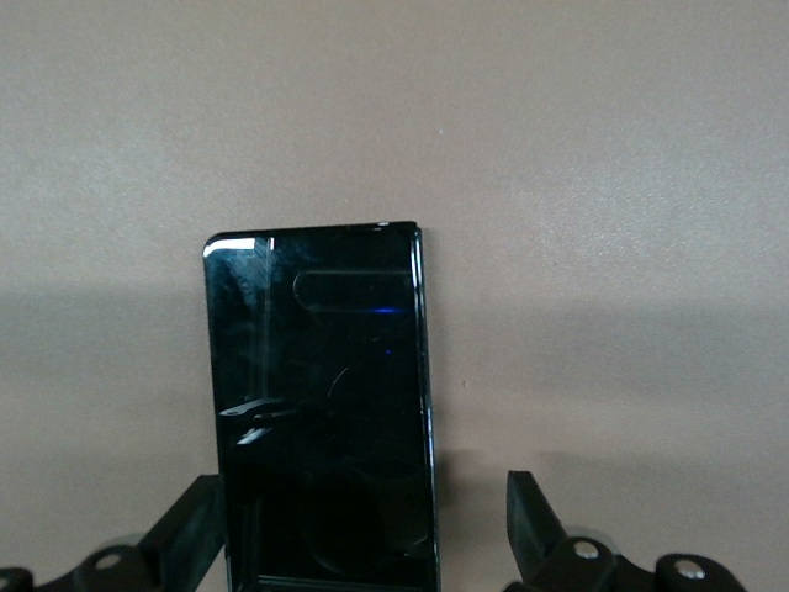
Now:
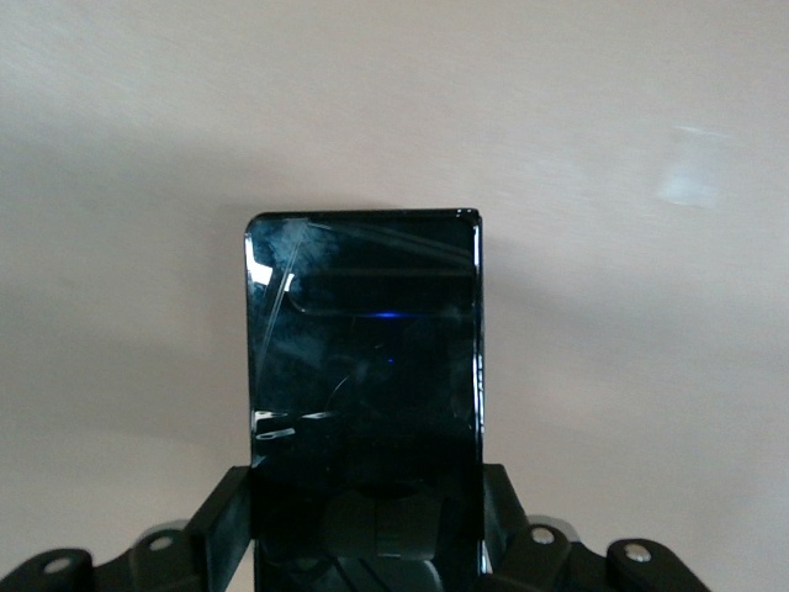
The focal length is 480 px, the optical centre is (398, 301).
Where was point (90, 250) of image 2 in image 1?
[480, 343]
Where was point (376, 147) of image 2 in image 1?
[758, 164]
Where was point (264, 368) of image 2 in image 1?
moved
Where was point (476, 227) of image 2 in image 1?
moved
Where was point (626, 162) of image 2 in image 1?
out of view
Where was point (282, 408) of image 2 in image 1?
moved
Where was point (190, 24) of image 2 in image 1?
[553, 90]
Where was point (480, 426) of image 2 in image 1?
moved
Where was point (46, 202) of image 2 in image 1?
[432, 302]
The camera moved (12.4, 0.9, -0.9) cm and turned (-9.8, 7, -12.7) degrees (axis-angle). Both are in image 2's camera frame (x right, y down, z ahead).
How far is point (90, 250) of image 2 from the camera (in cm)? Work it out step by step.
Same point in image 1: (480, 343)
Lens distortion: small
Corrected for the turn = (480, 343) rotated by (9.8, -7, 12.7) degrees = (419, 272)
Disparity in x = 419 - 90 = 329 px
Pixels from centre = 419 - 398 = 21 px
Depth = (focal length * move right - pixels from centre * move ahead) / disparity = (480 * 12.4 - 21 * (-0.9)) / 329 = (5952 - (-18.9)) / 329 = 5970.9 / 329 = 18.1 cm
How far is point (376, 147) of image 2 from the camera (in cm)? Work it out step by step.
Same point in image 1: (758, 164)
Lens distortion: small
Corrected for the turn = (758, 164) rotated by (9.8, -7, 12.7) degrees = (717, 162)
Disparity in x = 717 - 376 = 341 px
Pixels from centre = 717 - 398 = 319 px
Depth = (focal length * move right - pixels from centre * move ahead) / disparity = (480 * 12.4 - 319 * (-0.9)) / 341 = (5952 - (-287.1)) / 341 = 6239.1 / 341 = 18.3 cm
